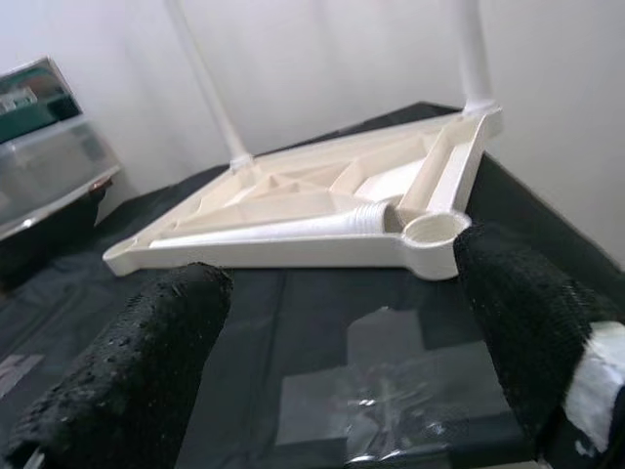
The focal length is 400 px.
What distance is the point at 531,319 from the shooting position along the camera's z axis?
70 millimetres

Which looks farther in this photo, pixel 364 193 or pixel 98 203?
pixel 98 203

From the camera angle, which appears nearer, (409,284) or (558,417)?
(558,417)

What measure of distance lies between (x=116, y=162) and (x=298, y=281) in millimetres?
824

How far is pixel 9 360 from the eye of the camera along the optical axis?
1.592ft

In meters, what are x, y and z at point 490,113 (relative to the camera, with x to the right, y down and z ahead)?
(0.259, -0.179, 0.588)

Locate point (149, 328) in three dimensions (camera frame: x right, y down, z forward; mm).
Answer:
(-29, 16, 69)

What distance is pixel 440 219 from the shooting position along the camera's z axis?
1.162ft

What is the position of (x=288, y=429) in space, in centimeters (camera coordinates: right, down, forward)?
(-1.8, 12.7, 25.7)

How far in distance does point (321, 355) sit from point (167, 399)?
248 mm

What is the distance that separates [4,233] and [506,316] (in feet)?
2.969

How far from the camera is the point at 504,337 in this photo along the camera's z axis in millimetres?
79

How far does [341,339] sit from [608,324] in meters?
0.265

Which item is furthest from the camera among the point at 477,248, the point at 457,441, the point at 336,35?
the point at 336,35

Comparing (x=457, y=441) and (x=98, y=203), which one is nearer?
(x=457, y=441)

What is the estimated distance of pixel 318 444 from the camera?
240mm

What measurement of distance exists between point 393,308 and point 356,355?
5.4 cm

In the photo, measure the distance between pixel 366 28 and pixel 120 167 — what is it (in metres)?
0.688

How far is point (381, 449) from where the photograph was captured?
0.223m

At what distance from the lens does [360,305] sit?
0.345 metres

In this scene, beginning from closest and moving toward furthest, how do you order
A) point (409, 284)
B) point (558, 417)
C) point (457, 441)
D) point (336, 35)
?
point (558, 417)
point (457, 441)
point (409, 284)
point (336, 35)

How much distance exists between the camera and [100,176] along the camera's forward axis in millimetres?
944

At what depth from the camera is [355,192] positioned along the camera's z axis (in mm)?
566
